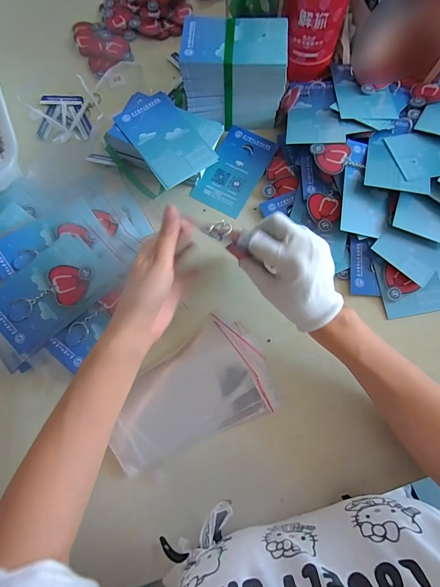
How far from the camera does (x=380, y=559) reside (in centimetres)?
21.2

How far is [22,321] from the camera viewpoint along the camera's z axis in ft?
1.194

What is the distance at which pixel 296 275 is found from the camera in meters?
0.280

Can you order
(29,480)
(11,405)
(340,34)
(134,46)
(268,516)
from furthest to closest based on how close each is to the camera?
(134,46)
(340,34)
(11,405)
(268,516)
(29,480)

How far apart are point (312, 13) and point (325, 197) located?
0.820ft

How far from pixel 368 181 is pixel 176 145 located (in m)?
0.257

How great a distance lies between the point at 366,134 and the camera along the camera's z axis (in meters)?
0.434

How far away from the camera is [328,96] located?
0.463 meters

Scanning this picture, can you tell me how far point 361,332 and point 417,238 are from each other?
17.8cm

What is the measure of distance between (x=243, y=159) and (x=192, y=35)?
0.164 metres

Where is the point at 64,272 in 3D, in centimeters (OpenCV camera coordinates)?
(-18.9, -2.5, 37.5)

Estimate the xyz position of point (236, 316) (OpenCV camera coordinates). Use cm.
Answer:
(2.2, 2.9, 40.0)

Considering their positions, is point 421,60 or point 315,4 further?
point 421,60

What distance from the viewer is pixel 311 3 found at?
412 millimetres

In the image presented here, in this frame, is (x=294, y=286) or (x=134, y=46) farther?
(x=134, y=46)

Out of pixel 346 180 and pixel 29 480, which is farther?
pixel 346 180

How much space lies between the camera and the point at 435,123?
1.414ft

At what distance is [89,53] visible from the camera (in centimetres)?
53.8

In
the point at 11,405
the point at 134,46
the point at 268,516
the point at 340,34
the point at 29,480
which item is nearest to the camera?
the point at 29,480

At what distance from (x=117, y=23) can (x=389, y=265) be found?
2.048ft

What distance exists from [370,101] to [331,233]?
0.215 meters

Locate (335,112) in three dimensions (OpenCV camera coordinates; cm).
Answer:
(16.7, -26.1, 44.4)

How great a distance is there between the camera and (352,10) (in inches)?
18.20
